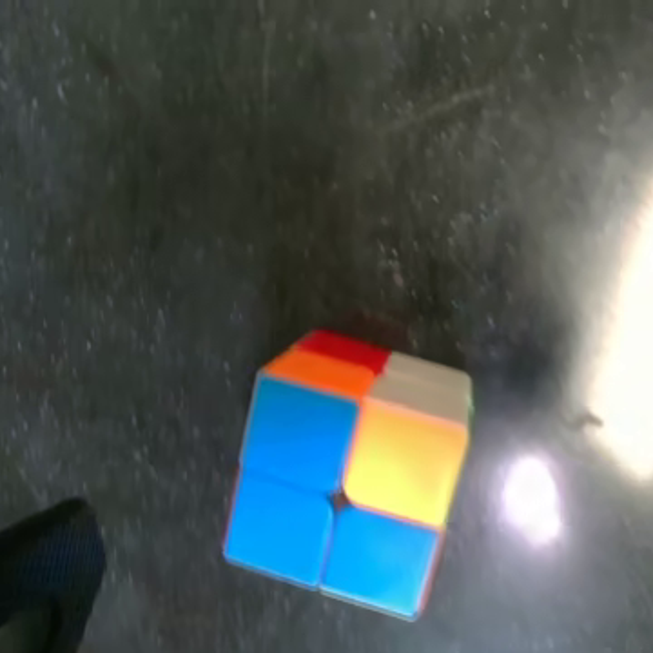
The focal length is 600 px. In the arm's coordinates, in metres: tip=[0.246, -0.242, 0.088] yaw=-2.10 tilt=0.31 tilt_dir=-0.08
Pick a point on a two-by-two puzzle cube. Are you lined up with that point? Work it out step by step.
Two-by-two puzzle cube: pixel (358, 423)
Spot straight below the gripper: (411, 429)
Offset right in the picture: about -0.012 m
Offset up in the picture: about 0.001 m
Picture right, in the arm's axes = (cos(yaw), sin(yaw)) = (cos(-2.10), sin(-2.10)) = (-0.505, -0.863)
Picture up, in the arm's axes = (-sin(yaw), cos(yaw)) = (0.863, -0.505)
Move = offset right * picture right + offset up * picture up = -0.012 * (-0.505, -0.863) + 0.001 * (0.863, -0.505) = (0.007, 0.010) m
Target = tip + move = (0.246, -0.242) + (0.007, 0.010) = (0.253, -0.232) m
Length of the move = sqrt(0.007^2 + 0.010^2) = 0.012 m
Lined up (within 0.02 m)? 0.012 < 0.02, so yes
